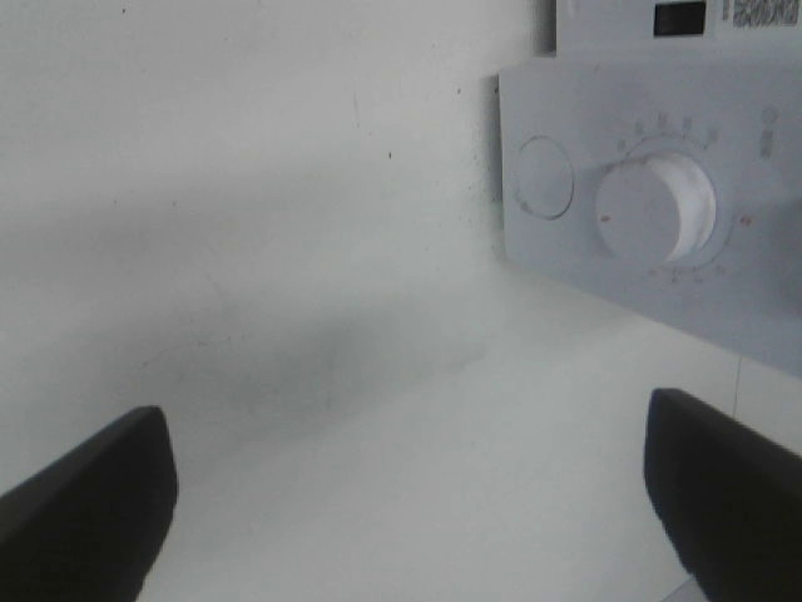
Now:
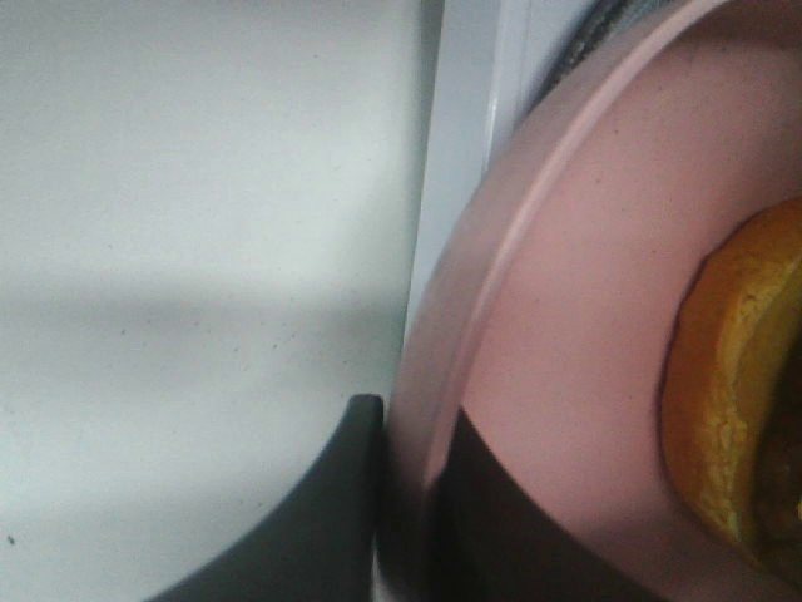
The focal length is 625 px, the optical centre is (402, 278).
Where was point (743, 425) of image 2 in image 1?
out of view
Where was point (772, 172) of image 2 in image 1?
out of view
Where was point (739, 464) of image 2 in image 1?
out of view
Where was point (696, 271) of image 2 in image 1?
out of view
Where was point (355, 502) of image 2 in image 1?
on the gripper
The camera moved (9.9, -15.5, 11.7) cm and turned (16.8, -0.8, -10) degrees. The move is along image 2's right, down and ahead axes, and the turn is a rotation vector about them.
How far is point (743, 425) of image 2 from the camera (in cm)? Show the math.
Same point in image 1: out of view, so can't triangulate
Depth ~ 14.9 cm
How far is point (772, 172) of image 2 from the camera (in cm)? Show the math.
Same point in image 1: out of view, so can't triangulate
Depth ~ 15.6 cm
